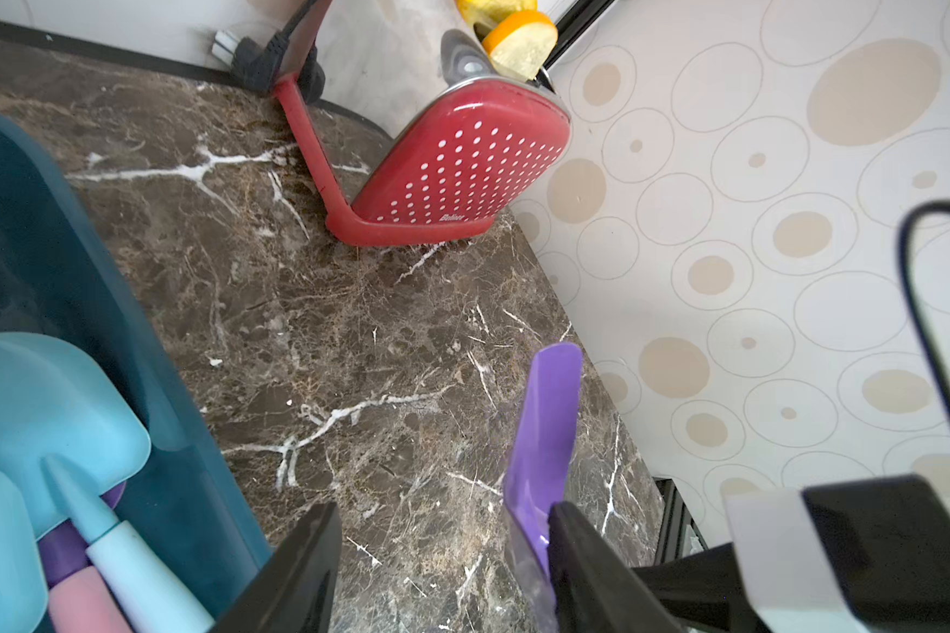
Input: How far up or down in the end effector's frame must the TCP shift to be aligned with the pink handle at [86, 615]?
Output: You'd move 3.9 in down.
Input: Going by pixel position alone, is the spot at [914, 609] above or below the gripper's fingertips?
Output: In the photo, the spot at [914, 609] is below the gripper's fingertips.
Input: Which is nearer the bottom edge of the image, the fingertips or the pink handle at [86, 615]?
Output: The pink handle at [86, 615] is nearer the bottom of the image than the fingertips.
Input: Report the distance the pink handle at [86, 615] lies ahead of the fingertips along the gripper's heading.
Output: Something like 1.0 in.
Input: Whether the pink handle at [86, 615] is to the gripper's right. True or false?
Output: False.
